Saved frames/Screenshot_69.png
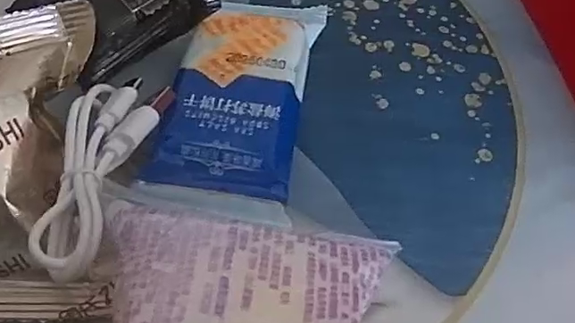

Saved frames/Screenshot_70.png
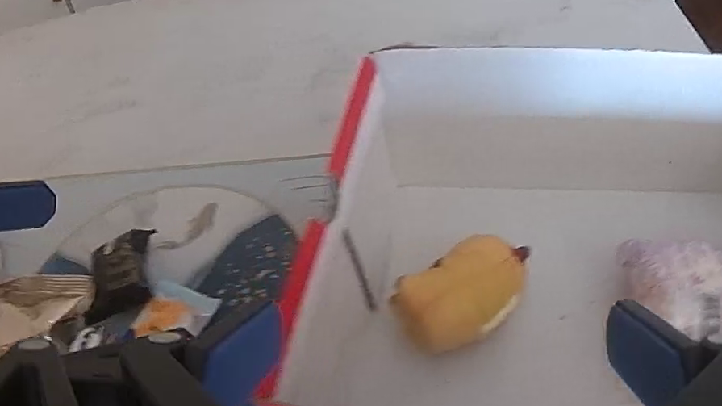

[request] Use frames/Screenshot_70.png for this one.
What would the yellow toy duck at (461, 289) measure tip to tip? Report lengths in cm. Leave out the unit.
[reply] 7.9
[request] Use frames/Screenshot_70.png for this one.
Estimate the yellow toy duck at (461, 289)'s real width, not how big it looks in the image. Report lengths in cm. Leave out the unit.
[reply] 4.7
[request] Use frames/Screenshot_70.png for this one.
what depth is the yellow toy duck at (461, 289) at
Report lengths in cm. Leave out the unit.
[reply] 30.1
